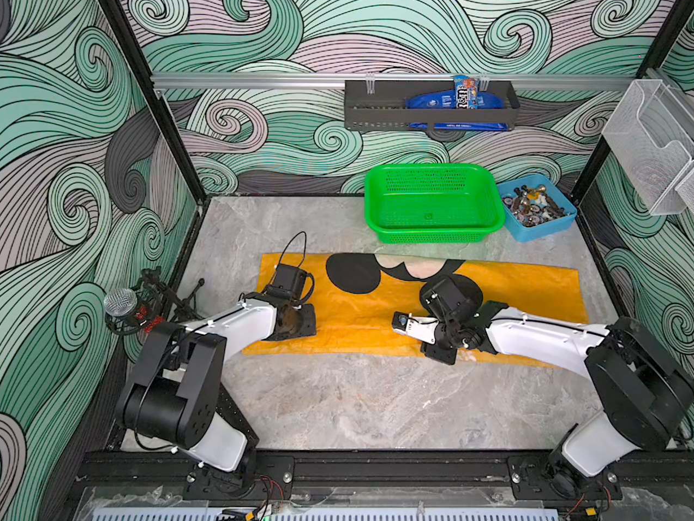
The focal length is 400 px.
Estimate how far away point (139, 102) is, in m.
0.97
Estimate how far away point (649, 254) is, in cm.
96.6
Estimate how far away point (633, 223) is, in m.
1.02
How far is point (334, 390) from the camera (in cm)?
86.1
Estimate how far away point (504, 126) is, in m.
0.91
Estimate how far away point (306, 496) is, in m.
0.73
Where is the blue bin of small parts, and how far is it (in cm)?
(534, 207), 119.9 cm
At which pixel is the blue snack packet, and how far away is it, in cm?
(466, 93), 91.5 cm
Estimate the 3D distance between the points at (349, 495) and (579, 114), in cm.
105.1
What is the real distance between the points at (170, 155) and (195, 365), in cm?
82.8
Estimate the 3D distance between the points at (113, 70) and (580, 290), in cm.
121.4
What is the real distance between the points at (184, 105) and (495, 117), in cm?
79.0
